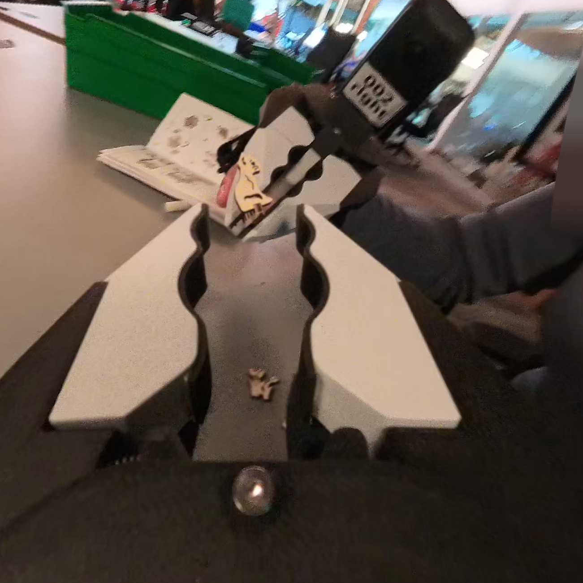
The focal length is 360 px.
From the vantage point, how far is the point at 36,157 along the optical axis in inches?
11.74

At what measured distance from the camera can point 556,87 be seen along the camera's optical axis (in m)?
4.372

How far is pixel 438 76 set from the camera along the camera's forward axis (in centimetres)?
21.1

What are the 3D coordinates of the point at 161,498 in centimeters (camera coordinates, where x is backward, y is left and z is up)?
(-5.2, 1.8, -2.8)

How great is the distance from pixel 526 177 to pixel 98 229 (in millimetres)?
5380

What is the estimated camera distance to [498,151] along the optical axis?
4.957 meters

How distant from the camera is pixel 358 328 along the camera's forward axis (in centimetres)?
8.4

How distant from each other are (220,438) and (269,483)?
15.2 centimetres

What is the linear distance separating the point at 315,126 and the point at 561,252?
11.43 inches

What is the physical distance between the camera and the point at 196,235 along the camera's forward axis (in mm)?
110

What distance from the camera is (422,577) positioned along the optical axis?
4.9cm

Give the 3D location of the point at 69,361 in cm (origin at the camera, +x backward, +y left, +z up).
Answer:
(-7.1, 4.5, -1.4)

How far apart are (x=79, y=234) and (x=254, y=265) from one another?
0.475ft

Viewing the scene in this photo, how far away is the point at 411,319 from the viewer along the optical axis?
0.088 m

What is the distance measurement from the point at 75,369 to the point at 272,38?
476.3 centimetres

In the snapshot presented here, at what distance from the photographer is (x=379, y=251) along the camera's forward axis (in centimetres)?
38.3

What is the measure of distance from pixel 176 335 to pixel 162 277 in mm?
22

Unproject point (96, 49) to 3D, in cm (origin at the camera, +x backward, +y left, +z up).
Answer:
(-42.0, 26.2, 32.5)
